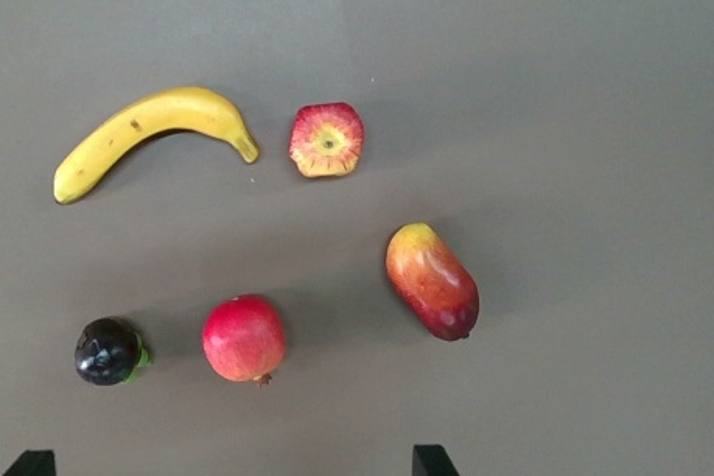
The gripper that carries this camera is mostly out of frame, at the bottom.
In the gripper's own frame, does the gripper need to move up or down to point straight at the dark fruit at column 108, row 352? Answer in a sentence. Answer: In the gripper frame, the vertical direction toward the dark fruit at column 108, row 352 is down.
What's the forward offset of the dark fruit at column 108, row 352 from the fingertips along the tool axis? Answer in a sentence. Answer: Along the tool axis, the dark fruit at column 108, row 352 sits beyond the tool tip by 38.2 cm.
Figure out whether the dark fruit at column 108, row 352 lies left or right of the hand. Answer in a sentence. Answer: From the hand's current position, the dark fruit at column 108, row 352 is to the left.
